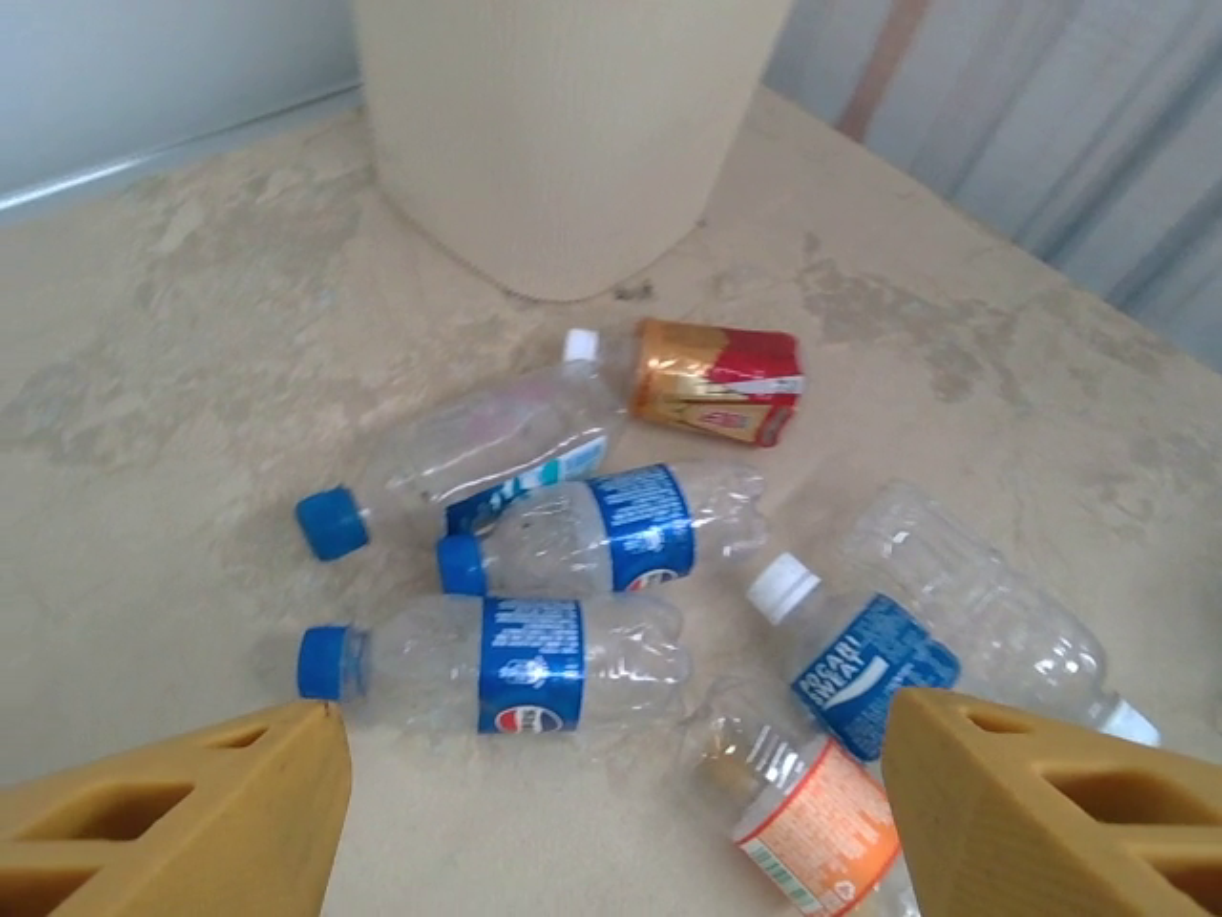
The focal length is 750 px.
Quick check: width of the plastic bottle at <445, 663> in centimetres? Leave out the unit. 5
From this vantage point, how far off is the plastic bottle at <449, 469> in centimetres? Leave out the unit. 34
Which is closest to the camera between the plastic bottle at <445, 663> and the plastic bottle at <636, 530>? plastic bottle at <445, 663>
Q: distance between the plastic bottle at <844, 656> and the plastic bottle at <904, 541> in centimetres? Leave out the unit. 7
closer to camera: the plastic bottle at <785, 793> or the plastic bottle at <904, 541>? plastic bottle at <785, 793>
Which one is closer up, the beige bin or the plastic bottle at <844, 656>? plastic bottle
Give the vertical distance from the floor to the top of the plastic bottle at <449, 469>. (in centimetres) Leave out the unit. 5
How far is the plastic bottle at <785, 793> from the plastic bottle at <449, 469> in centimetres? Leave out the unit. 19
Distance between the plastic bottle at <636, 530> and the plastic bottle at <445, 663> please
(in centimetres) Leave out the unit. 10
